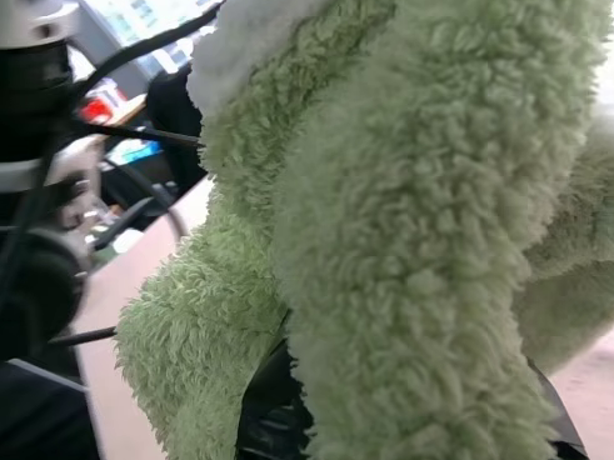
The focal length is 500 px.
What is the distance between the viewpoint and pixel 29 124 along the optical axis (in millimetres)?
190

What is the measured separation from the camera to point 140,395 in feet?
0.357

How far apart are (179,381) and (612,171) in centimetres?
8.6

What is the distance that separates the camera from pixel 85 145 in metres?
0.207

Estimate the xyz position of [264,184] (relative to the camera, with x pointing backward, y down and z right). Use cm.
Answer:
(-7.1, -0.6, -0.6)

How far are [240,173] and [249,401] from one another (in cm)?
3.2

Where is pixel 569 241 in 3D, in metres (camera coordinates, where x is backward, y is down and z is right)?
(-0.082, 0.002, 0.044)

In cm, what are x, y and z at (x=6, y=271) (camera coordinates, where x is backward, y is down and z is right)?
(-18.6, 1.6, -11.2)

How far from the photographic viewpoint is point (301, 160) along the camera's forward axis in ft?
0.198

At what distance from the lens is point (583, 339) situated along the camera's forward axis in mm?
96

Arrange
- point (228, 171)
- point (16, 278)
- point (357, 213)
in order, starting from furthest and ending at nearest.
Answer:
point (16, 278)
point (228, 171)
point (357, 213)

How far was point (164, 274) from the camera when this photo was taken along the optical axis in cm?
10.8

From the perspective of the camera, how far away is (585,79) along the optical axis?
0.050 meters

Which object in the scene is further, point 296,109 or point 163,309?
point 163,309

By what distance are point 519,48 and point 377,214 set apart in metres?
0.022

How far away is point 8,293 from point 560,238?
0.191 metres

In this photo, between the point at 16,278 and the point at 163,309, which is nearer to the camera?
the point at 163,309

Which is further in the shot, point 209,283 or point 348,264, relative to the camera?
point 209,283

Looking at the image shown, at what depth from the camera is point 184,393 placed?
3.86 inches

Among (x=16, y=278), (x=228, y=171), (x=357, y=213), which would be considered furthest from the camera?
(x=16, y=278)

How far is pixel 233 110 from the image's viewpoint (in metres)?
0.068
